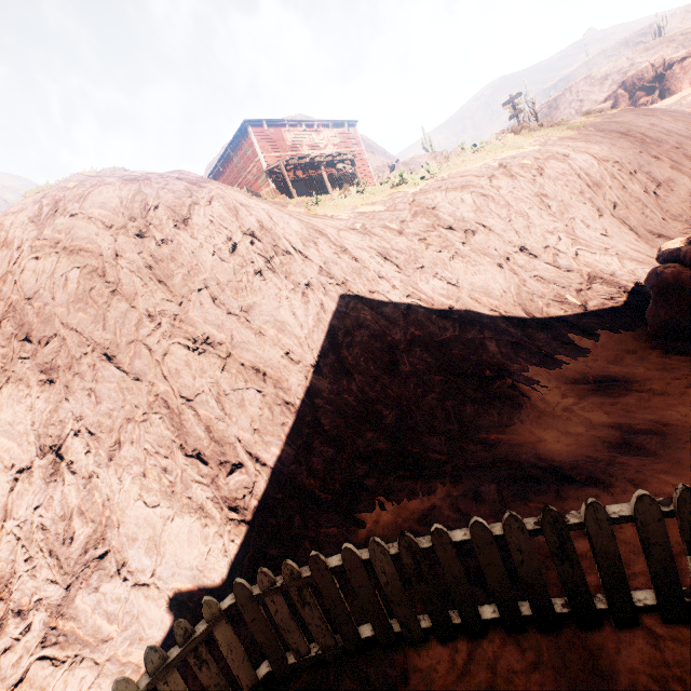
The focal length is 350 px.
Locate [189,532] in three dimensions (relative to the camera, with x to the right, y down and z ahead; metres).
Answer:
(-1.93, 2.32, 4.28)

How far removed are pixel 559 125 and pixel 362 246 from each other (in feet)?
40.0

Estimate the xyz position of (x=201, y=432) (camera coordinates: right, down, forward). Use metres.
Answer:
(-2.08, 1.25, 4.98)

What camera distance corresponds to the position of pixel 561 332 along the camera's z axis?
6688 mm

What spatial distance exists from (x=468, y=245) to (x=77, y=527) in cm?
833

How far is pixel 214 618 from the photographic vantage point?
273 centimetres

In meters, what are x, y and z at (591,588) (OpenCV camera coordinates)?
(1.92, 1.90, 2.70)

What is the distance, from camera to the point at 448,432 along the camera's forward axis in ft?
16.5

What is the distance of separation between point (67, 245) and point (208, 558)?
643 cm

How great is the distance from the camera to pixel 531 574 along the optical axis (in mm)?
2457

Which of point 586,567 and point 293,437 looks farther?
point 293,437

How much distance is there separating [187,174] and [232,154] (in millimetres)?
18246

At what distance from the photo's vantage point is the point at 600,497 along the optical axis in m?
3.46

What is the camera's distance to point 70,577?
403cm

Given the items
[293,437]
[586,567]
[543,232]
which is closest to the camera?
[586,567]

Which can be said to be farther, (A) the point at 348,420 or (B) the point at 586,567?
(A) the point at 348,420

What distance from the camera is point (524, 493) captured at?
3861mm

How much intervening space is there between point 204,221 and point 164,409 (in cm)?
375

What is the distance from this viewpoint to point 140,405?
17.0ft

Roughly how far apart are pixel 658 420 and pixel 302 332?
16.6 feet

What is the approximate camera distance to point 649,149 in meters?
11.5

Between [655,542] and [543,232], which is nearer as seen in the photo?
[655,542]

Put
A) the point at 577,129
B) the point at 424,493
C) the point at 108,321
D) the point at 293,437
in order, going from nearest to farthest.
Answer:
the point at 424,493, the point at 293,437, the point at 108,321, the point at 577,129
